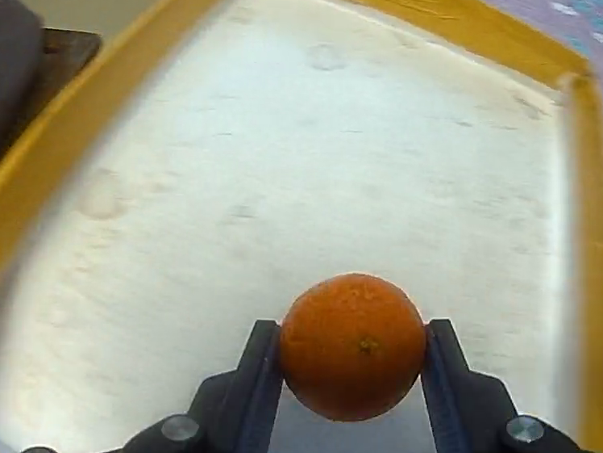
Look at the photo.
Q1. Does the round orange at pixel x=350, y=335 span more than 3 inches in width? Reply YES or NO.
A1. NO

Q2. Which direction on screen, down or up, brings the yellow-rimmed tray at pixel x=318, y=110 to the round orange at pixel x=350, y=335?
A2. down

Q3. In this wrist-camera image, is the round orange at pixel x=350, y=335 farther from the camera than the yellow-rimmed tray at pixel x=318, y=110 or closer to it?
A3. closer

